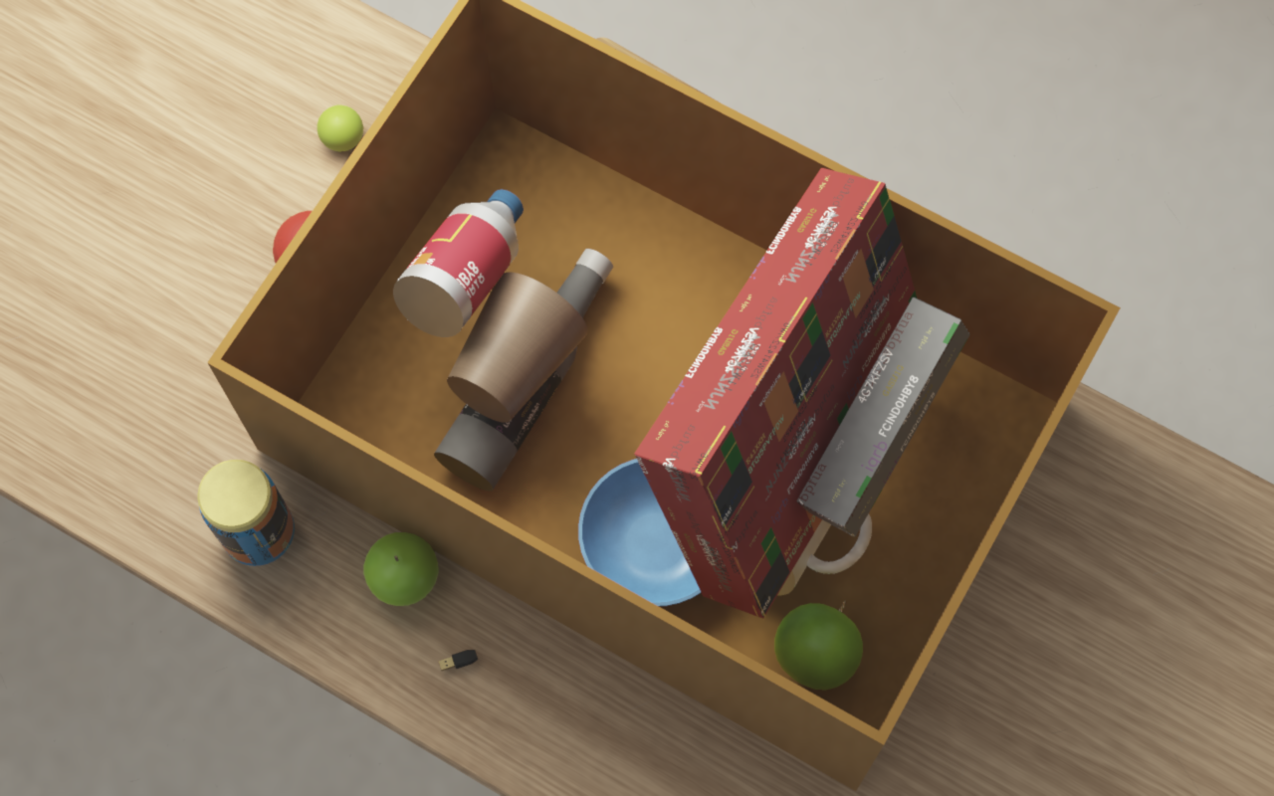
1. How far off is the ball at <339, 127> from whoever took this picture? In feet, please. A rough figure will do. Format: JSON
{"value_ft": 6}
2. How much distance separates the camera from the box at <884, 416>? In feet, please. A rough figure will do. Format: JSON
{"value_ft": 5}
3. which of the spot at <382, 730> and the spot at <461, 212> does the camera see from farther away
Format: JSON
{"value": "spot at <382, 730>"}
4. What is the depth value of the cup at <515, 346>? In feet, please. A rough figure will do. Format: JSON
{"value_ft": 6}
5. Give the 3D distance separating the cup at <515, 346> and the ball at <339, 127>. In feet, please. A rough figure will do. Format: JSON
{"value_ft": 1}
